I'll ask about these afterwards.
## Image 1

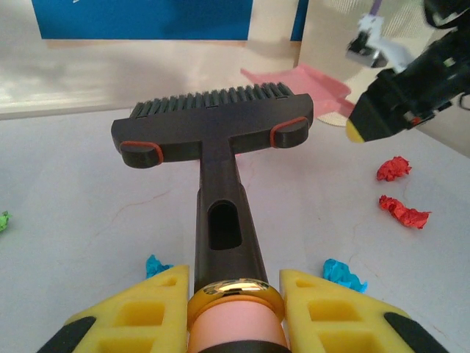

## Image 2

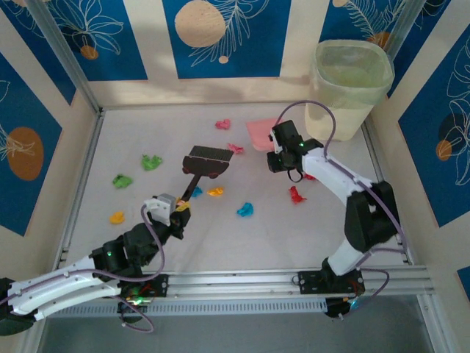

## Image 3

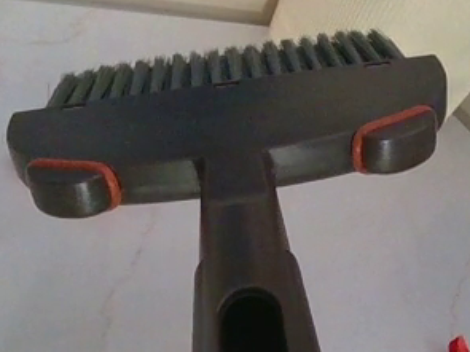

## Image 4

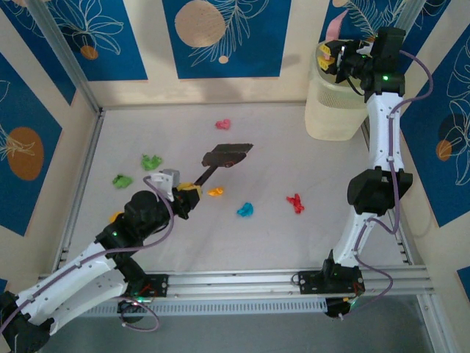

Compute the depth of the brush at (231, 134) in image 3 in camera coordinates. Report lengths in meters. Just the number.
0.18
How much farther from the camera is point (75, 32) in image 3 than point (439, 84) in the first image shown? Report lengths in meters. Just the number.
0.32
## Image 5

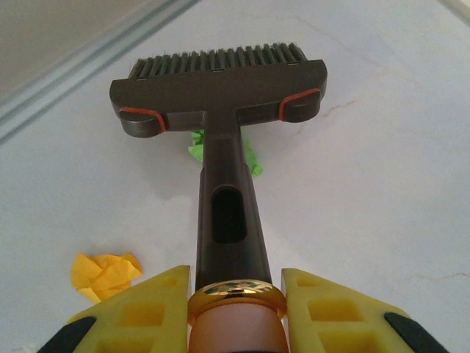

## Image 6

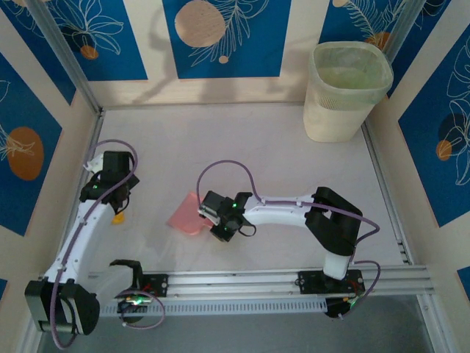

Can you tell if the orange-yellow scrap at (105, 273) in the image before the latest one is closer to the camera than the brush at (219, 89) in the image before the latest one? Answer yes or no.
No
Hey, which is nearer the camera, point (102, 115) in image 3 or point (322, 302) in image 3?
point (102, 115) in image 3
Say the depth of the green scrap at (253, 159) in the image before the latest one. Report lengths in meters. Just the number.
0.27
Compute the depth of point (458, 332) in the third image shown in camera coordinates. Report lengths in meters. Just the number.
0.48
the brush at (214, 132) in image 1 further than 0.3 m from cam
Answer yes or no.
No
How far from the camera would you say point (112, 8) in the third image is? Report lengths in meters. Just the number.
0.69
